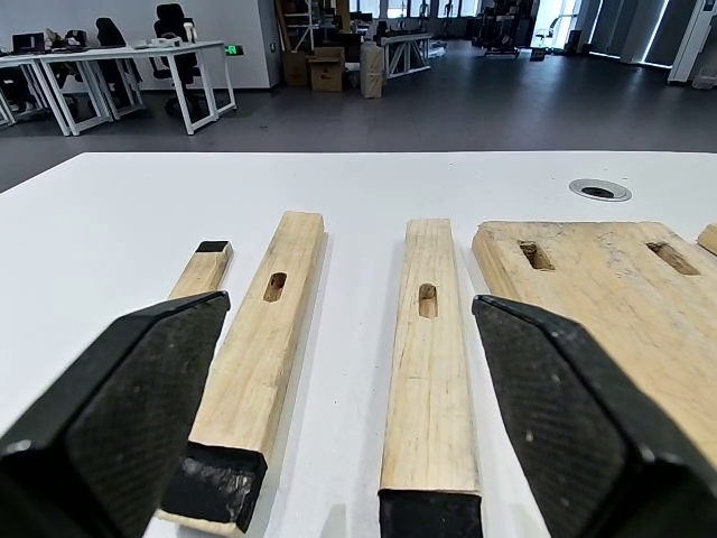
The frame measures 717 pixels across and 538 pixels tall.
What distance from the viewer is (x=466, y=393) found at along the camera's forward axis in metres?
0.147

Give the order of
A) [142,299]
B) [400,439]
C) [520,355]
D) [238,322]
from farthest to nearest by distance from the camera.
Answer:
[142,299] → [238,322] → [400,439] → [520,355]

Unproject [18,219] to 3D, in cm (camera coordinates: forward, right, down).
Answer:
(33.8, -34.3, -6.8)

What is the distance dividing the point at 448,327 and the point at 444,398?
1.73 inches

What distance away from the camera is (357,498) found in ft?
0.456

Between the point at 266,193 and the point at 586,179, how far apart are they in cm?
36.6

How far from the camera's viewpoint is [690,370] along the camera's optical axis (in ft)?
0.498

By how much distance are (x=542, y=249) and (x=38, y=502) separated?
0.260 meters

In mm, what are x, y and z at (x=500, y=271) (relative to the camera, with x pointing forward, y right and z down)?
(221, 92, -10)

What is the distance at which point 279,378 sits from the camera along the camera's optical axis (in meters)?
0.154

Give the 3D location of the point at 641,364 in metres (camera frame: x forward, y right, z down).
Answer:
(0.155, 0.129, 0.036)

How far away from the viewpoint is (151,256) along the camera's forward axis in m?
0.283

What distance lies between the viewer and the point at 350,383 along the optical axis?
0.590 ft

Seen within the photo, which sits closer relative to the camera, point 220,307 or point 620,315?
point 220,307

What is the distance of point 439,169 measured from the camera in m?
0.424

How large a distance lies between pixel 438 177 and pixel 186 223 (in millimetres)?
281

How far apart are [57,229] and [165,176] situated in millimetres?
137

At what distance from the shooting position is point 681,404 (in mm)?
139

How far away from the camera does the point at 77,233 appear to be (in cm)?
31.4

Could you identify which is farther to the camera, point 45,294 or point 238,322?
point 45,294

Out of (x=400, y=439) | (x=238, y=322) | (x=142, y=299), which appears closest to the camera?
(x=400, y=439)

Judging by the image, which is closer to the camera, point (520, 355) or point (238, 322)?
point (520, 355)

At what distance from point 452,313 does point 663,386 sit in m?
0.094
